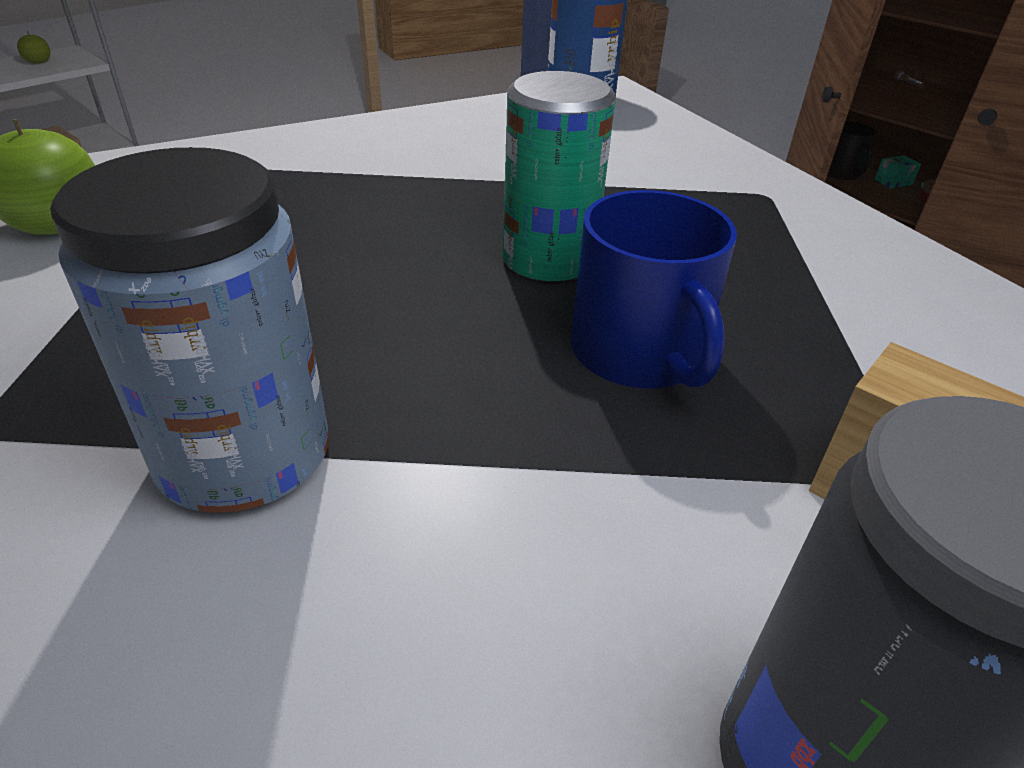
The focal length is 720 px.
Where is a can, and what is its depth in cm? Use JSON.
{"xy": [553, 170], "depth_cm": 43.6}
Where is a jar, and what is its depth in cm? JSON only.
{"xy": [198, 321], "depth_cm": 26.2}
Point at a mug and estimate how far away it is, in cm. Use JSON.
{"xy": [651, 297], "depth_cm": 37.3}
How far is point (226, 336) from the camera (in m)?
0.271
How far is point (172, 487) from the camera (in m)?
0.321
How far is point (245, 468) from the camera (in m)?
0.313
